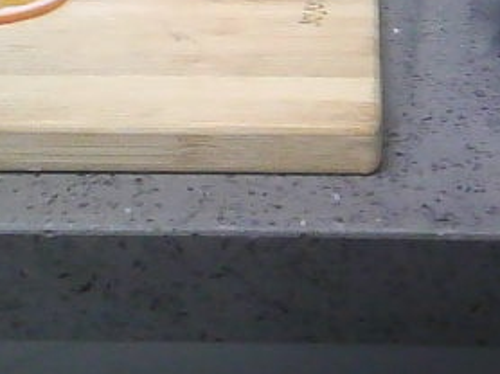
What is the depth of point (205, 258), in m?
0.248
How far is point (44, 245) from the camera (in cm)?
24.8
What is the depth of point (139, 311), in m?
0.256
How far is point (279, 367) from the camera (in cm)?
28.8
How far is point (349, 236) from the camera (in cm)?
24.6
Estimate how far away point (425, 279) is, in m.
0.250
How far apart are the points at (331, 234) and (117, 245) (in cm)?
6.0
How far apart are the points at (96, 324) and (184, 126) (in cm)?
6.3
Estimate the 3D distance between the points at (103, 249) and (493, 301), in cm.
11.1
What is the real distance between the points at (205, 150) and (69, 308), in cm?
6.0
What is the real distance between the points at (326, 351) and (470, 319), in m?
0.055
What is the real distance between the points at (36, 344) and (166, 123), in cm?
8.8
